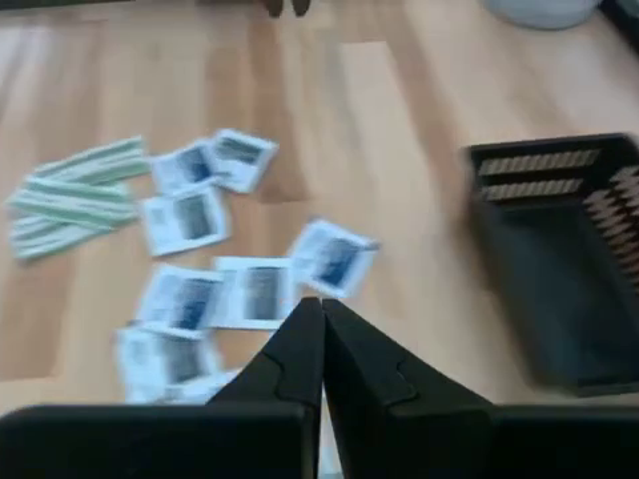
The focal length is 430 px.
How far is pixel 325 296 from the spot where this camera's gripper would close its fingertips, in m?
0.174

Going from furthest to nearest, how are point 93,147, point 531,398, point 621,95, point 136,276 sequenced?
point 621,95 → point 93,147 → point 136,276 → point 531,398

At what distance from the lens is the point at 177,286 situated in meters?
0.278

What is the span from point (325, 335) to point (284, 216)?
0.234m

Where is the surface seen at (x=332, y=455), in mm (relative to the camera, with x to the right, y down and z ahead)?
(6, 117, 234)

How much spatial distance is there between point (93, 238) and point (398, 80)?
11.47 inches

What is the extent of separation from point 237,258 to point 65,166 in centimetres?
16.4

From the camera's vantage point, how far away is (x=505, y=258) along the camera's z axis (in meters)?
0.248

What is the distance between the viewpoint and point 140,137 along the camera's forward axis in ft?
1.135

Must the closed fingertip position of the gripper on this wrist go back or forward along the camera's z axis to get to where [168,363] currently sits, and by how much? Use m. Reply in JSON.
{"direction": "forward", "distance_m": 0.142}

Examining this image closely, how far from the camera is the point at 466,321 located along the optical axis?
28.0cm

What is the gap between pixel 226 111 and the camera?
0.368 meters

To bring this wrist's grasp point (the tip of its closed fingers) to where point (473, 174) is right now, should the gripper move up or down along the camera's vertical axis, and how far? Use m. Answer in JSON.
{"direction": "up", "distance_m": 0.058}

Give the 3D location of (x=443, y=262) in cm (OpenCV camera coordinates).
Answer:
(8.3, 1.6, 30.1)

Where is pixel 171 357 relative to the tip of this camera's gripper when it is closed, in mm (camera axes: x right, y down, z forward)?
(-90, 52, 144)

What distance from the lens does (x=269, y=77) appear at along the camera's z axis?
1.289ft

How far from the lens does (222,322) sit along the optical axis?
26.8 centimetres

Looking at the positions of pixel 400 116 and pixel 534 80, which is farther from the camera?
pixel 534 80

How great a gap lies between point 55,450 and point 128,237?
288 millimetres

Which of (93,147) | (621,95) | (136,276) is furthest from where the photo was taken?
(621,95)

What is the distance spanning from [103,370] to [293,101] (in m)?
0.260

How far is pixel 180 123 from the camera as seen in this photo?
35.9 centimetres

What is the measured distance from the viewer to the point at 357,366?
7.2cm

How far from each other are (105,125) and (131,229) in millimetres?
114

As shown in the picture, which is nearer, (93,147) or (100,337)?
(100,337)

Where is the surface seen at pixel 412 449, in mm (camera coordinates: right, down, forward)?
(11, 25, 53)

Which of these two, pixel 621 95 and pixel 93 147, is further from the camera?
pixel 621 95
